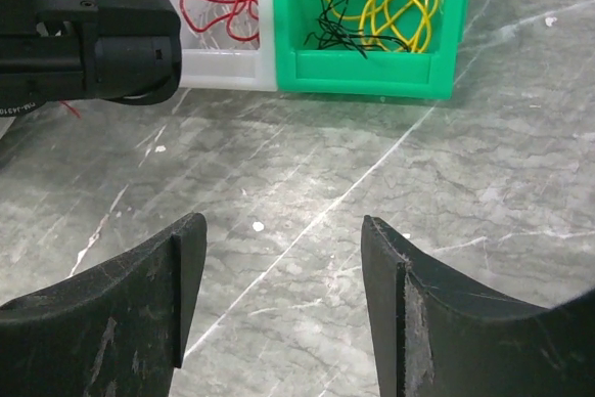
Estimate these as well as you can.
which way to nudge the arm for the white bin at pixel (227, 64), left or right
left
